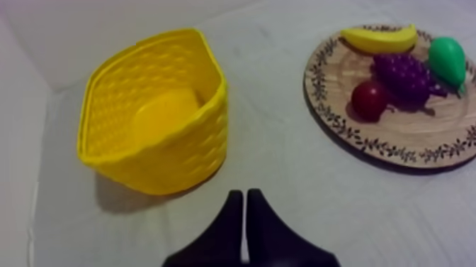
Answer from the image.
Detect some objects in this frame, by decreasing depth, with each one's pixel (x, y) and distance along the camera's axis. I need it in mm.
1. yellow toy banana: [370, 41], 400 mm
2. red toy apple: [369, 99], 318 mm
3. green toy pear: [446, 57], 314 mm
4. purple toy grapes: [406, 77], 310 mm
5. yellow plastic basket: [180, 160], 287 mm
6. wooden plate: [447, 137], 285 mm

